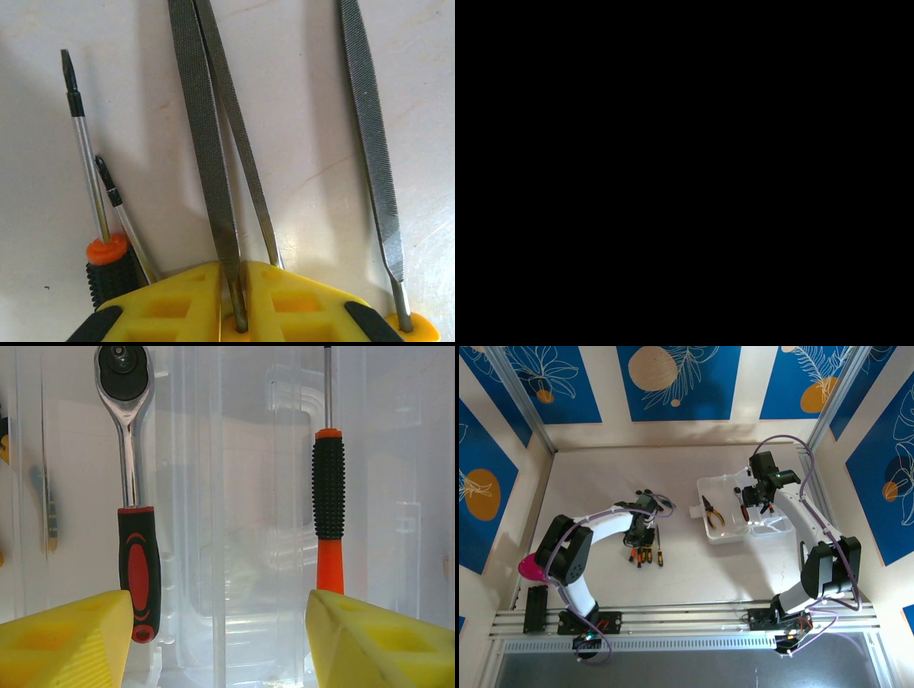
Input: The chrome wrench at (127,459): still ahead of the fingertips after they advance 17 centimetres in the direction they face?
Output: no
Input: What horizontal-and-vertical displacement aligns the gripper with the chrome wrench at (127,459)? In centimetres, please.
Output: left by 4.5 centimetres, then up by 1.6 centimetres
